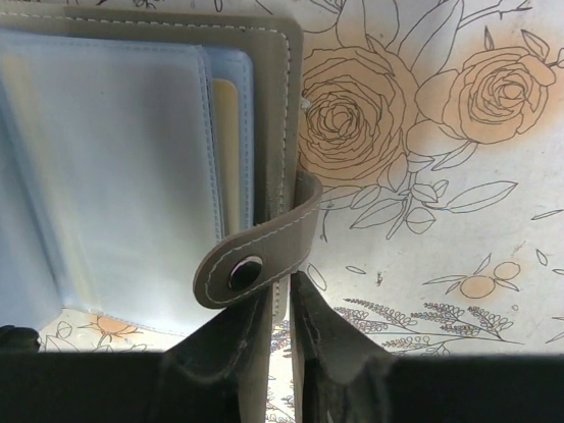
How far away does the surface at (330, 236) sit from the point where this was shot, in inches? Roughly 5.7 in from the viewpoint.
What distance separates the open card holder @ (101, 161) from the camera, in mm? It's roughly 120 mm from the lens.
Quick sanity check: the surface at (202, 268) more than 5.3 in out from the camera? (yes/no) No
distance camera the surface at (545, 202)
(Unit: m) Maybe 0.133 m.
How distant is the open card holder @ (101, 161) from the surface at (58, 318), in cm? Close to 8.6 cm.
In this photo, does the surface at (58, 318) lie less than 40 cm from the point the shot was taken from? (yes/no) Yes
